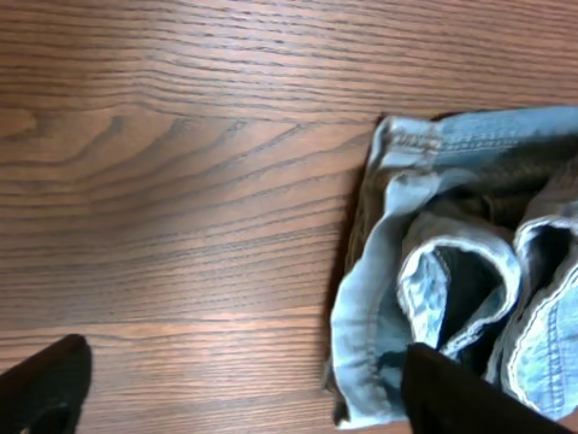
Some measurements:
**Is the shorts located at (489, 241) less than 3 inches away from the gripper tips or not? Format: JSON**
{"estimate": false}

